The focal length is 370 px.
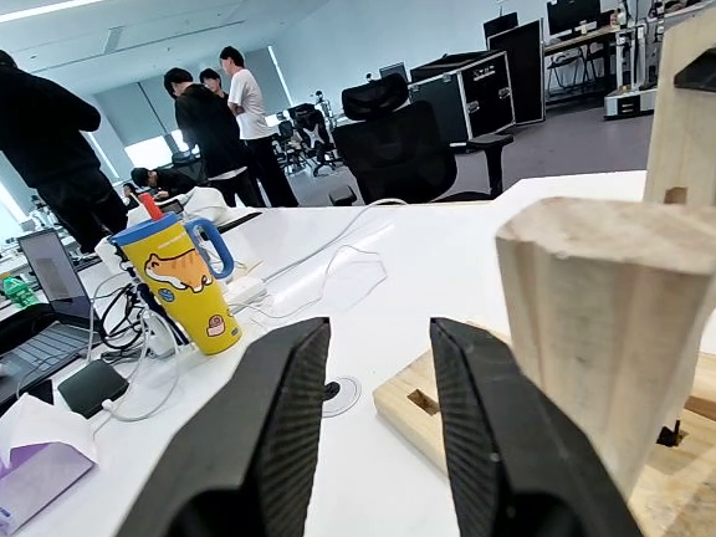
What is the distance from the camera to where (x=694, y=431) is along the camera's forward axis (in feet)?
0.684

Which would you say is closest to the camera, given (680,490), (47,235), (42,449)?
(680,490)

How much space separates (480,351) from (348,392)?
33.8 centimetres

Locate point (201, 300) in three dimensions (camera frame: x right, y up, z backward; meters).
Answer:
(-0.226, -0.047, -0.555)

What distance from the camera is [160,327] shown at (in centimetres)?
59.8

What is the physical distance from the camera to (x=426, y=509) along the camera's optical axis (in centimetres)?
25.2

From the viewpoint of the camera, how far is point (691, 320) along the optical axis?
79 millimetres

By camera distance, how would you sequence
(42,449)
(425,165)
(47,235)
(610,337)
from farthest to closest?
1. (425,165)
2. (47,235)
3. (42,449)
4. (610,337)

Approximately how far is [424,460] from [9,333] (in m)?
1.156

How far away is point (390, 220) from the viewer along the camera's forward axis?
84.9 centimetres

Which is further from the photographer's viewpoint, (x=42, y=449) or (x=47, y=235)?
(x=47, y=235)

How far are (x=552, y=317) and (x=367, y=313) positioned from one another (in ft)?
1.412

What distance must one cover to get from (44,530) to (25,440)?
0.093 meters

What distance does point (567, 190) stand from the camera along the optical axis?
654 mm

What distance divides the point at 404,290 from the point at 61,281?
77.9 cm

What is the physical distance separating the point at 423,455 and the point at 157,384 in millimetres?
437

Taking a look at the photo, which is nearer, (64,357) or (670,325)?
(670,325)

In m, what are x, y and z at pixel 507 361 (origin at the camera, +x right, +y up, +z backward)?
(0.029, -0.018, -0.069)

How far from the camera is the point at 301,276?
0.734 metres

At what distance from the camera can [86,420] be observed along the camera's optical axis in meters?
0.508

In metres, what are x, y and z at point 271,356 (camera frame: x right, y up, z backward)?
(-0.017, -0.017, -0.074)

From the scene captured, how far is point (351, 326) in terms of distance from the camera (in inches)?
19.98
